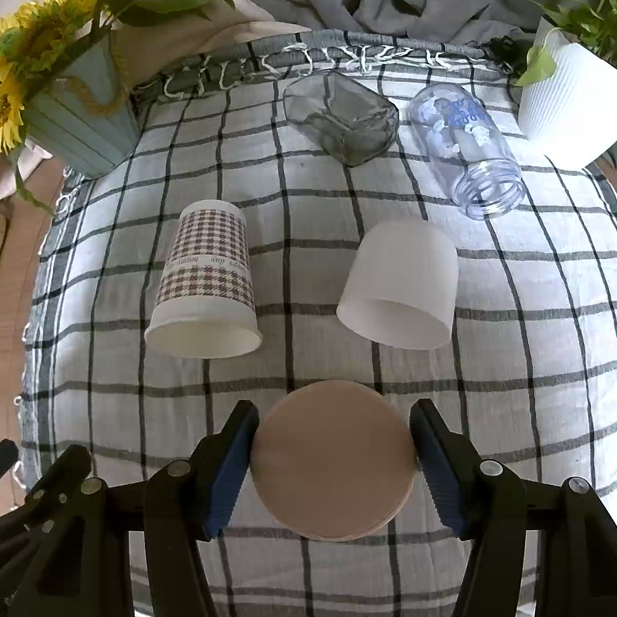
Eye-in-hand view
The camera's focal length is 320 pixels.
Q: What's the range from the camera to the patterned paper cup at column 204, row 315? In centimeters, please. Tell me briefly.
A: 15.8 centimetres, roughly.
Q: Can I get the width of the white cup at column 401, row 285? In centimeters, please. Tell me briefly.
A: Around 6.3 centimetres, I'd say.
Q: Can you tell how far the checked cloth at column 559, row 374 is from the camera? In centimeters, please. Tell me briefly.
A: About 20.3 centimetres.
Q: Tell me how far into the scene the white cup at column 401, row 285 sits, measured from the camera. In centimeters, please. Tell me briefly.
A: It's about 16.1 centimetres away.
